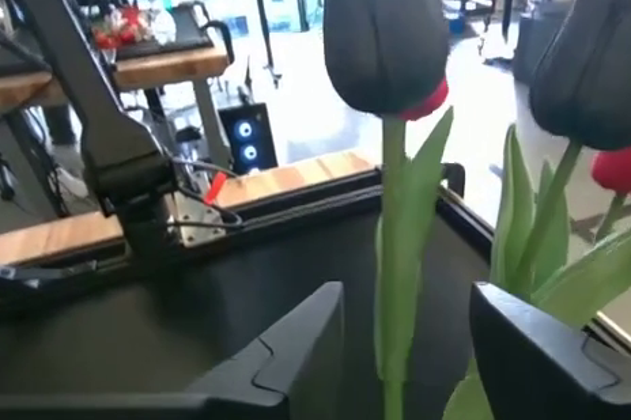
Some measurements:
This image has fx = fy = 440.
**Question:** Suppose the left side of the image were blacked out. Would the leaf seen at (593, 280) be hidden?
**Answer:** No.

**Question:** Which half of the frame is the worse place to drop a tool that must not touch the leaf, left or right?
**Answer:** Right.

